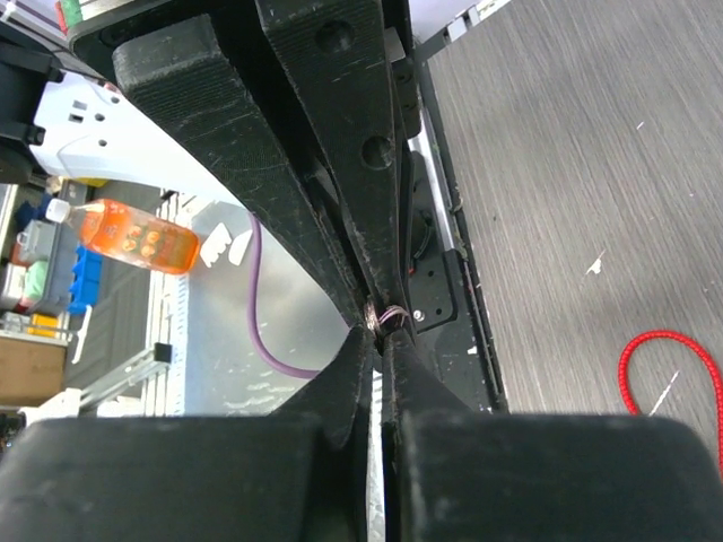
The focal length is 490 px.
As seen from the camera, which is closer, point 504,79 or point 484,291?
point 484,291

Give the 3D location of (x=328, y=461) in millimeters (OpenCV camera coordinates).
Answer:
(-3, 17, 44)

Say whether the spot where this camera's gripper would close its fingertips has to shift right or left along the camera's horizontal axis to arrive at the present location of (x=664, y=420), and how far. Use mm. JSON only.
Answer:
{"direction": "right", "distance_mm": 17}

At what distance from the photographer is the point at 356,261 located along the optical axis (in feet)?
0.472

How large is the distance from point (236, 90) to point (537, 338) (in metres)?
0.346

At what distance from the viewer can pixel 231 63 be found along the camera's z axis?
95 millimetres

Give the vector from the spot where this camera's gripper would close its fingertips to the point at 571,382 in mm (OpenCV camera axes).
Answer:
(154, 65, 212)

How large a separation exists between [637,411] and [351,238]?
0.952 ft

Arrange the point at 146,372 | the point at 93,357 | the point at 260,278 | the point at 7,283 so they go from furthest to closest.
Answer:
1. the point at 7,283
2. the point at 93,357
3. the point at 146,372
4. the point at 260,278

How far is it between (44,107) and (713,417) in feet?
1.589

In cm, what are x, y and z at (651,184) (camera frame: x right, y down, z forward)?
(22.3, -6.6, 36.2)

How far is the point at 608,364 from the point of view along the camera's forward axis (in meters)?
0.346

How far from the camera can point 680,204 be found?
344mm

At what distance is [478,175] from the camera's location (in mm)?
476

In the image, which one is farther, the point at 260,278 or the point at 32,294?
the point at 32,294

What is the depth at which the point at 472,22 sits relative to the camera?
0.549 metres

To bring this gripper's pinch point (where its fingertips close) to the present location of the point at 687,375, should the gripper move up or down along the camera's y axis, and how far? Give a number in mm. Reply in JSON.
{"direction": "down", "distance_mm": 50}

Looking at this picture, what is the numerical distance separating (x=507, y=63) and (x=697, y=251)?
10.63 inches

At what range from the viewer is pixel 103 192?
3.583m

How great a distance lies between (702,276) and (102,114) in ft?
1.415

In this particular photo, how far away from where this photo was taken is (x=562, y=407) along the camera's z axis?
0.360m

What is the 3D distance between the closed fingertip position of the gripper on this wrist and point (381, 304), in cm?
1.0

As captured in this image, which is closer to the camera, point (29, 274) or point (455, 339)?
point (455, 339)

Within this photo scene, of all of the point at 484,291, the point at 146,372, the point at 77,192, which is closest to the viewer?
the point at 484,291

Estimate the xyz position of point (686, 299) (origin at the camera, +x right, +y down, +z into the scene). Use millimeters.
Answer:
(225, 20, 324)

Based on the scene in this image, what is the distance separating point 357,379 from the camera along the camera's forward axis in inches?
3.85
